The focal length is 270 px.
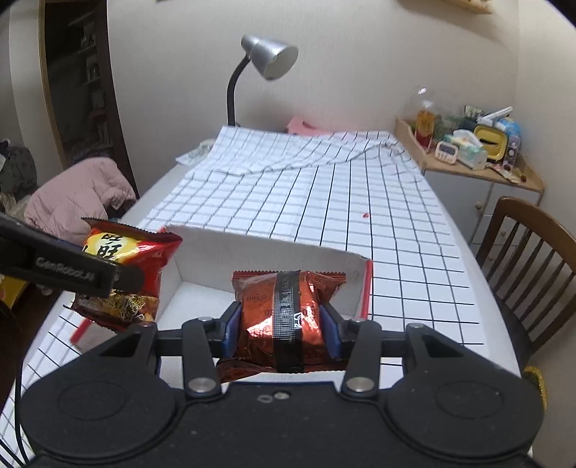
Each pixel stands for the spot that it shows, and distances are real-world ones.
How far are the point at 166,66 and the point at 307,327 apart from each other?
1209 millimetres

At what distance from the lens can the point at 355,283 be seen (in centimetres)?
32.1

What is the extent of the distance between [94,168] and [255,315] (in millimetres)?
1163

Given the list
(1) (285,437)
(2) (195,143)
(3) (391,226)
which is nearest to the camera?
(1) (285,437)

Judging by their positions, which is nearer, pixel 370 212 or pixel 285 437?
pixel 285 437

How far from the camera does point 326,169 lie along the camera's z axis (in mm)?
746

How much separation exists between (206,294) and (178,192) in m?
0.376

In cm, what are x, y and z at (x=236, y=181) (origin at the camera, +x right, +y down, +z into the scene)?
(-12.5, -17.0, 69.1)

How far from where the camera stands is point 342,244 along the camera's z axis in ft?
1.588

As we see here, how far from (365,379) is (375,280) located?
0.374 metres

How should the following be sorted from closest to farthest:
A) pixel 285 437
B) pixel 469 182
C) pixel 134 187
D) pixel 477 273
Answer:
pixel 285 437 → pixel 477 273 → pixel 469 182 → pixel 134 187

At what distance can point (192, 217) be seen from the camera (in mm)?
565

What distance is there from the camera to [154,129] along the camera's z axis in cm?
106.5

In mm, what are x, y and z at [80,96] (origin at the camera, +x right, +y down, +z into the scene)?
(-2506, -1838, 2202)

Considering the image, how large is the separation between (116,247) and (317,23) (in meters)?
1.035

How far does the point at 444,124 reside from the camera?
0.826 m

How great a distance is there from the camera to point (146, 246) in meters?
0.184

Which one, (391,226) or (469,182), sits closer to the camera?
(391,226)

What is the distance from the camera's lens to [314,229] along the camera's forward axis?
0.519 meters

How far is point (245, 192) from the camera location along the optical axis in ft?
2.115

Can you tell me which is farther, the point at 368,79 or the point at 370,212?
the point at 368,79

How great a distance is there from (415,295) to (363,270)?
0.147 m

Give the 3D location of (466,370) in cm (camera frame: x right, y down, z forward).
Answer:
(4.9, 3.4, 5.4)
